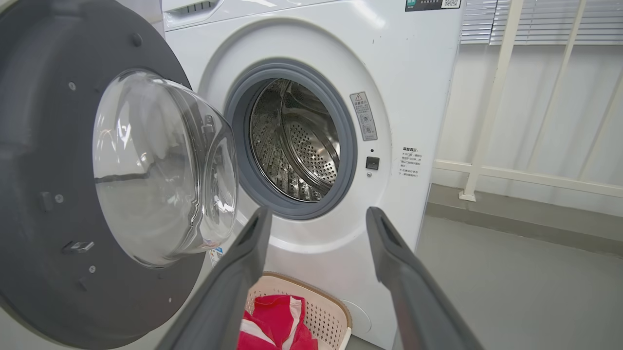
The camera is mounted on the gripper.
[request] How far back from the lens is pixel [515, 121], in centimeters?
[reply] It's roughly 109.9 cm from the lens.
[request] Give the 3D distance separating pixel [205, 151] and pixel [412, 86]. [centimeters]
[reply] About 33.4 cm apart.
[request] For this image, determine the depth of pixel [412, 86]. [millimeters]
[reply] The depth is 341 mm.
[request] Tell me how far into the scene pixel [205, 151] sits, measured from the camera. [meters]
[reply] 0.390 m or so.
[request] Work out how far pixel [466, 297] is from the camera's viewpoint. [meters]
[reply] Pixel [466, 297] sits about 0.742 m away.
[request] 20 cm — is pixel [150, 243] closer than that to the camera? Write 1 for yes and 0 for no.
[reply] 0
